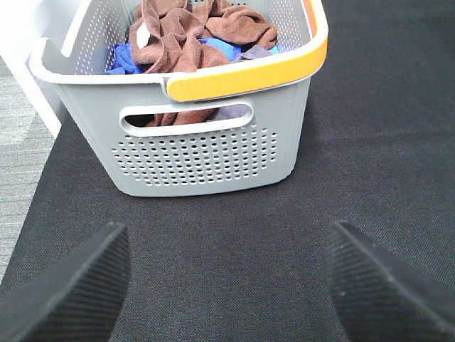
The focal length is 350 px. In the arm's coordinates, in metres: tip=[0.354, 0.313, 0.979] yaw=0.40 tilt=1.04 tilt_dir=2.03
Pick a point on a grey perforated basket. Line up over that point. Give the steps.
Grey perforated basket: pixel (214, 152)
Going straight down, the gripper lands: below the image
Error right in the image ≈ -0.023 m
Error up in the image ≈ 0.176 m
Image right, in the arm's axes = (cos(yaw), sin(yaw)) = (cos(0.40), sin(0.40)) = (0.921, 0.389)
Image up, in the arm's axes = (-sin(yaw), cos(yaw)) = (-0.389, 0.921)
Move = error right × image right + error up × image up = -0.023 × (0.921, 0.389) + 0.176 × (-0.389, 0.921) = (-0.090, 0.153) m
Goal = tip + move = (0.354, 0.313) + (-0.090, 0.153) = (0.264, 0.466) m
Length of the move = √((-0.090)² + 0.153²) = 0.178 m
Lined up already (within 0.02 m)? 0.178 ≥ 0.02, so no
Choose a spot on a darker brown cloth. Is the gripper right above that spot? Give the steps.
Darker brown cloth: pixel (160, 47)
Going straight down, the gripper lands: below the image
Error right in the image ≈ -0.089 m
Error up in the image ≈ 0.319 m
Image right, in the arm's axes = (cos(yaw), sin(yaw)) = (cos(0.40), sin(0.40)) = (0.921, 0.389)
Image up, in the arm's axes = (-sin(yaw), cos(yaw)) = (-0.389, 0.921)
Move = error right × image right + error up × image up = -0.089 × (0.921, 0.389) + 0.319 × (-0.389, 0.921) = (-0.206, 0.259) m
Goal = tip + move = (0.354, 0.313) + (-0.206, 0.259) = (0.148, 0.572) m
Length of the move = √((-0.206)² + 0.259²) = 0.331 m
Lined up (within 0.02 m)? 0.331 ≥ 0.02, so no
